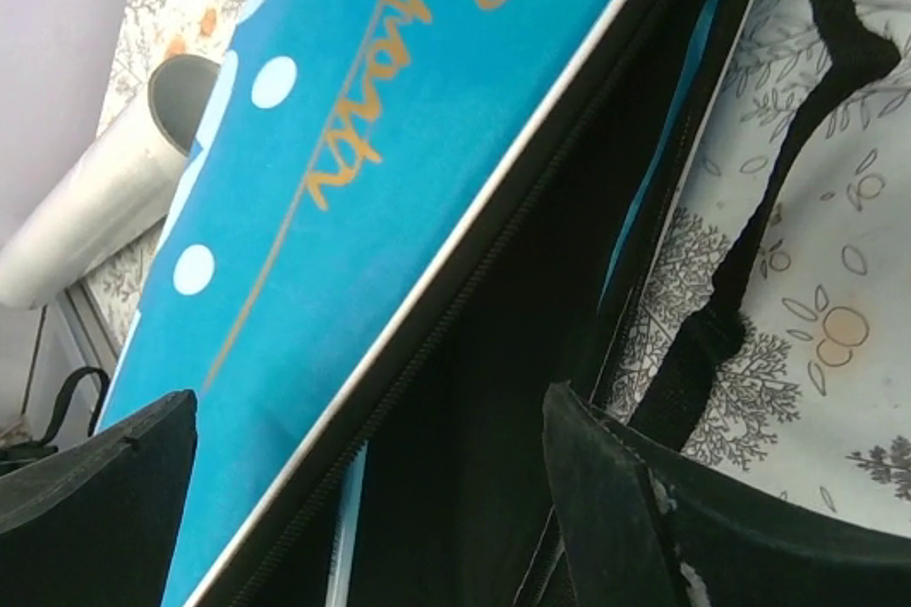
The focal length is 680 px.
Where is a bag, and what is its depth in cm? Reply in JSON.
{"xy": [412, 234], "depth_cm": 16.7}
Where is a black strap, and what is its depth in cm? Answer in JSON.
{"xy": [668, 414], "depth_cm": 21.6}
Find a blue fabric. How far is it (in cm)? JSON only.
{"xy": [385, 54], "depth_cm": 18.4}
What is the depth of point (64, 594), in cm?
8.6
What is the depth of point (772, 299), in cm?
19.3
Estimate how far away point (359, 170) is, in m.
0.180
